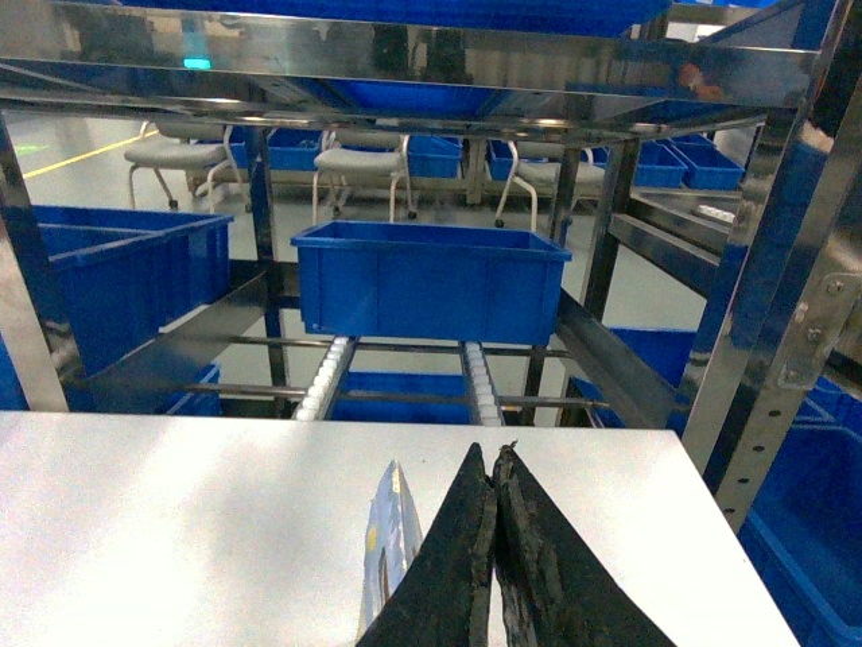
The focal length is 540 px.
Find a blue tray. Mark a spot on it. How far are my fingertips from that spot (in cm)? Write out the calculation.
Where the fingertips would meet: pixel (494, 457), depth ≈ 10.1 cm
Blue tray: pixel (494, 289), depth ≈ 92.0 cm
Forward = object depth - fingertip depth = 92.0 - 10.1 = 81.9 cm
Right of the fingertips ≈ 7.4 cm
Down from the fingertips ≈ -10.2 cm
Distance = √(forward² + right² + down²) = √(81.9² + 7.4² + (-10.2)²) = 82.9 cm
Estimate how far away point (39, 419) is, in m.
0.507
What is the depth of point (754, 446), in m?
0.594
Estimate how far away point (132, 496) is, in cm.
43.6
